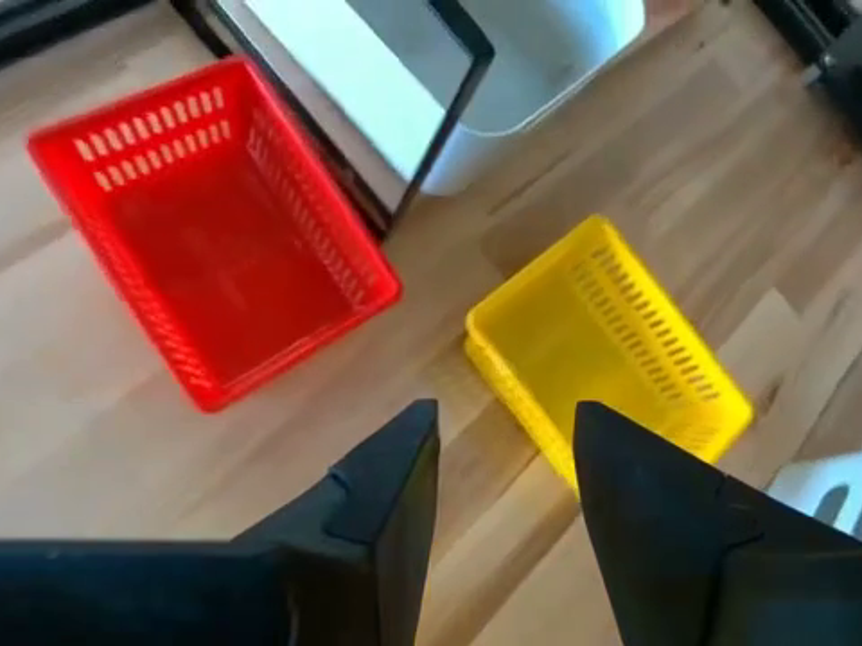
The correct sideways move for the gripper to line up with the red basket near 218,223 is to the left.
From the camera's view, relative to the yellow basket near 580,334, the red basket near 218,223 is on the left.
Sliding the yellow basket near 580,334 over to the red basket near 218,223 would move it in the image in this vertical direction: up.
